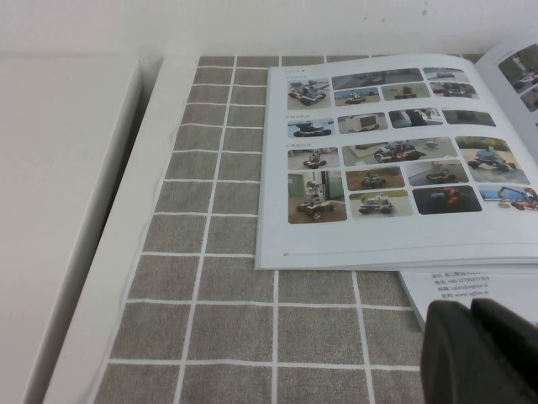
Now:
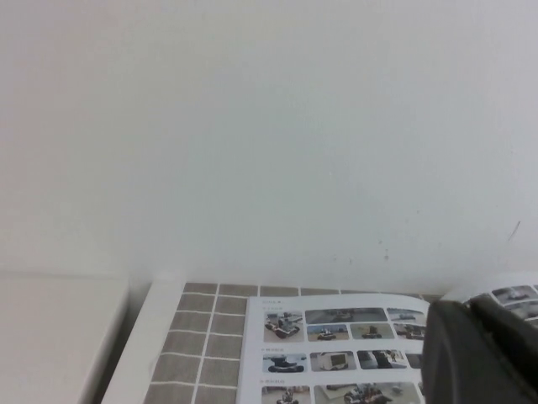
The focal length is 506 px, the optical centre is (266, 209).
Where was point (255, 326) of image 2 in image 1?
[277, 95]
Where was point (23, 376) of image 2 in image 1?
[42, 150]
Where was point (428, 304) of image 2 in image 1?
[468, 62]
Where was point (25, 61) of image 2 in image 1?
out of view
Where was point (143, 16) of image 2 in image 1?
out of view
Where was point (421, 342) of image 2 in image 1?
[460, 99]
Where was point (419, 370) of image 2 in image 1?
[456, 126]
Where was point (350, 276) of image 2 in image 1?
[382, 36]
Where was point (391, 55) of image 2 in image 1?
out of view
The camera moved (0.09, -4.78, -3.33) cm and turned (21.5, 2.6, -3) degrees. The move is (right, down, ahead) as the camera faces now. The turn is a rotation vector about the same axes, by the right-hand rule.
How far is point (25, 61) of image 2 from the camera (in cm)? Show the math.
Match in image 1: out of view, so can't triangulate
Estimated depth ≈ 52.6 cm
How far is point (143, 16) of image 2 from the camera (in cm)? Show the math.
Match in image 1: out of view, so can't triangulate
Estimated depth ≈ 50.2 cm
